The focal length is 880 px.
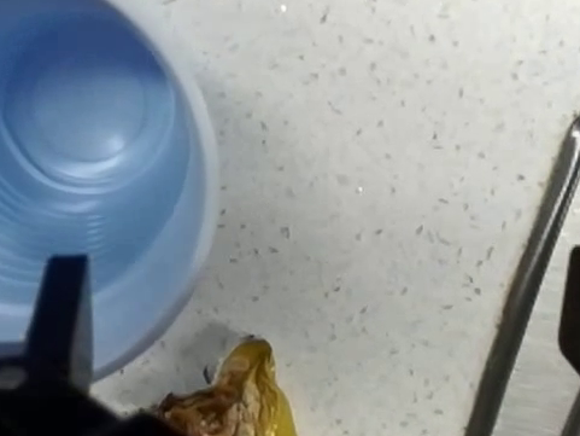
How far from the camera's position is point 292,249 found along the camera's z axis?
0.977ft

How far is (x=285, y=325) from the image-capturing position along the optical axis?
0.30m

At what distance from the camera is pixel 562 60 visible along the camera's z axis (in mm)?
289

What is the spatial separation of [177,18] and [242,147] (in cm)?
4.7

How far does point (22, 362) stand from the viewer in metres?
0.11

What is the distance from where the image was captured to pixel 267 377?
0.29 meters

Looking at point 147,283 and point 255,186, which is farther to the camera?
point 255,186

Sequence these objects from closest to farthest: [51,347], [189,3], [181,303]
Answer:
[51,347] < [181,303] < [189,3]

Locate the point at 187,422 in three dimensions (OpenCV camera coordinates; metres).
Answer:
(-0.034, 0.067, 0.291)

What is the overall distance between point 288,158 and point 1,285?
0.11 meters

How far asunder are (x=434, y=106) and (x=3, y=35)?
5.39 inches

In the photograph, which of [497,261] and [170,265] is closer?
[170,265]

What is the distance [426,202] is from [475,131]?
0.03 meters

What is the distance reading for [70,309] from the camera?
0.13m

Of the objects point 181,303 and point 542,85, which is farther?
point 542,85

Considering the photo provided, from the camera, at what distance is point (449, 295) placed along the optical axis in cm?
30.6

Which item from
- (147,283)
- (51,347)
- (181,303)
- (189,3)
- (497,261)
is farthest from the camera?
(497,261)

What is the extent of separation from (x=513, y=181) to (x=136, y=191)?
0.399ft

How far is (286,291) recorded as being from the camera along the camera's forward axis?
301mm

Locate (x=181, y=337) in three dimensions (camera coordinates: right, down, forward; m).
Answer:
(-0.038, 0.041, 0.303)

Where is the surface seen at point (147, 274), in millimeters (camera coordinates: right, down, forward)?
(-33, 13, 199)

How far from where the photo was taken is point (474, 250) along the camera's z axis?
30.3 cm

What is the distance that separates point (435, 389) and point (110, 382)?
4.41 inches
